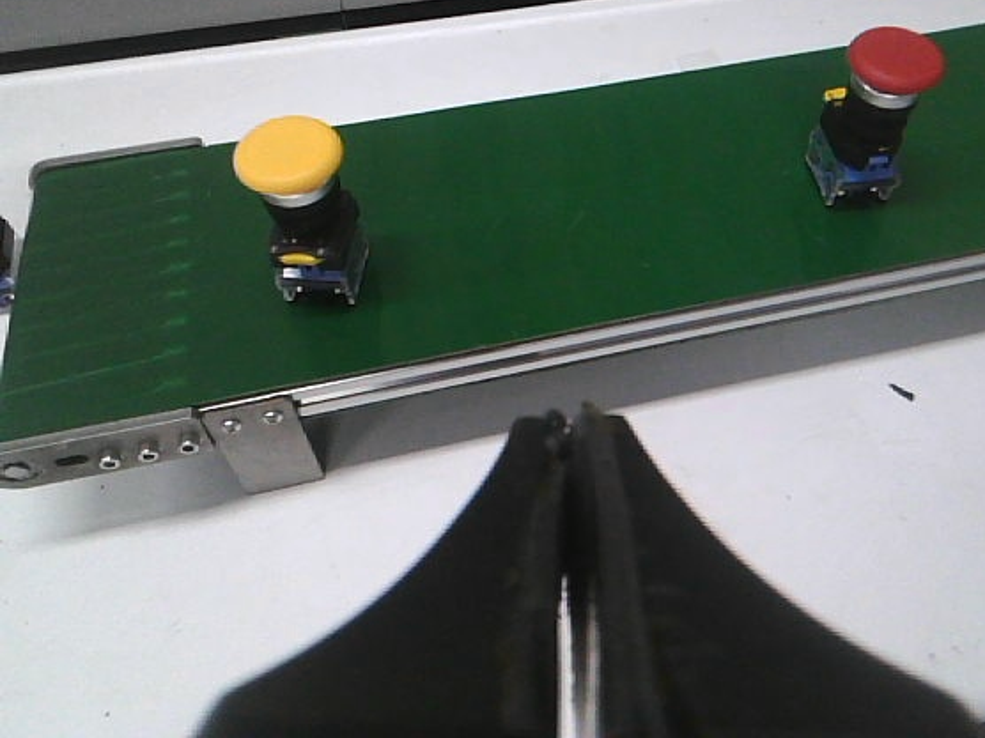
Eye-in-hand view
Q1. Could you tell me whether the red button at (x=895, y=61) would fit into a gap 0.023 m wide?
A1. No

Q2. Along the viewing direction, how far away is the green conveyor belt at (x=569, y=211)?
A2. About 396 mm from the camera.

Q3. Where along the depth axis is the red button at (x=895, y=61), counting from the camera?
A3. 344 mm, roughly.

